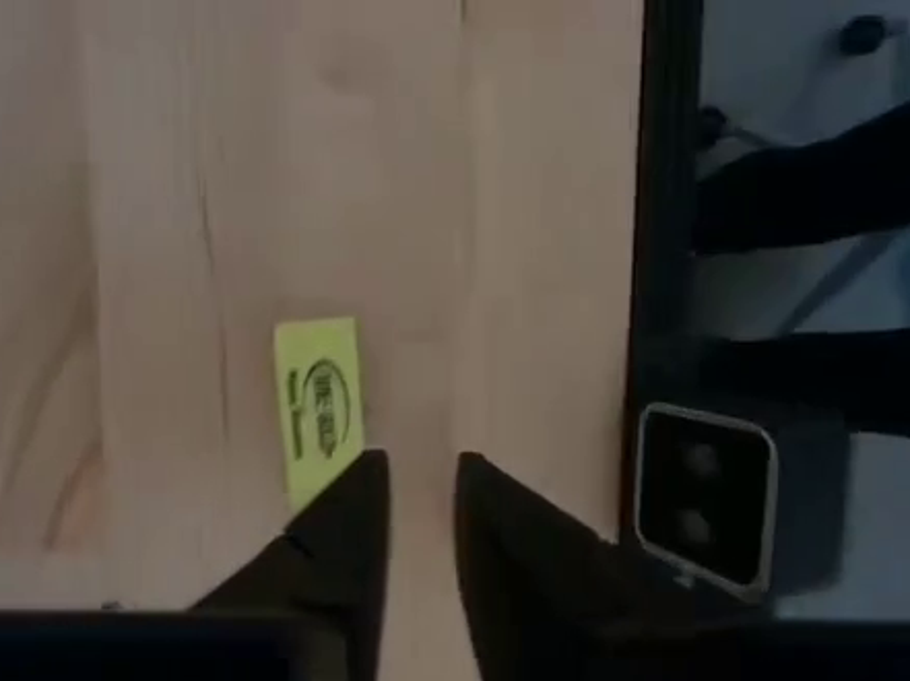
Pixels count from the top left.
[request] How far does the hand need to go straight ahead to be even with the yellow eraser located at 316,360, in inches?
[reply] 2.7 in ahead.
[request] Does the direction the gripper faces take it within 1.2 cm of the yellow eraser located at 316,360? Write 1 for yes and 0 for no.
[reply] 0
